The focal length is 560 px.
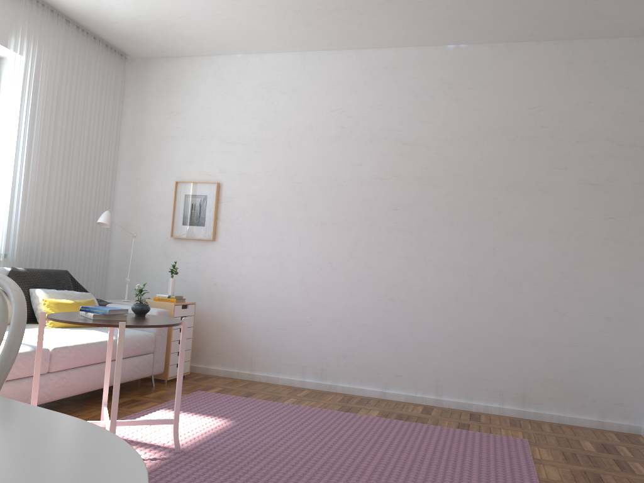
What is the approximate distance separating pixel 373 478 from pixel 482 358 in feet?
6.45

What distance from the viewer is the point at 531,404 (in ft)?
13.8

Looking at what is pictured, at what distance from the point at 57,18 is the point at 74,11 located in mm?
150

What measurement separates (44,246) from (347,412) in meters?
2.74

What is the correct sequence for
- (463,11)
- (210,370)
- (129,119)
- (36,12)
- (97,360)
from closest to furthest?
(97,360)
(463,11)
(36,12)
(210,370)
(129,119)

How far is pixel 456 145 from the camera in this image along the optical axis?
4.48 metres

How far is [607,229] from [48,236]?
14.3 ft

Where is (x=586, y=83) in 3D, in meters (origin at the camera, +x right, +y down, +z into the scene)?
(2.01, -1.28, 4.24)

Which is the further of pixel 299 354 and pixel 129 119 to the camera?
pixel 129 119

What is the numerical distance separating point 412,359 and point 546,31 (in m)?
2.71

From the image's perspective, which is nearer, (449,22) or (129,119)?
(449,22)

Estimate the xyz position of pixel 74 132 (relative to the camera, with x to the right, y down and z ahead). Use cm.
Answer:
(-208, -100, 470)

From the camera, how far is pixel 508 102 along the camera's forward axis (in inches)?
173

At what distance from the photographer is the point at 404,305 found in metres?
4.52

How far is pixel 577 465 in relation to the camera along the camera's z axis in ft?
10.3

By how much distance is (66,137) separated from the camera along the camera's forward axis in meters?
4.65

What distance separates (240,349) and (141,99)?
101 inches

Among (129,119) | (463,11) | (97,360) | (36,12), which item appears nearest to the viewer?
(97,360)

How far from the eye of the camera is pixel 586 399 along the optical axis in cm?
410

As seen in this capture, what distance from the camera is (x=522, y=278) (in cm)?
428

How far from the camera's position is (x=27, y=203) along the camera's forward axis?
169 inches

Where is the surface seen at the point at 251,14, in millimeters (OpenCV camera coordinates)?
(-538, -1815, 4280)
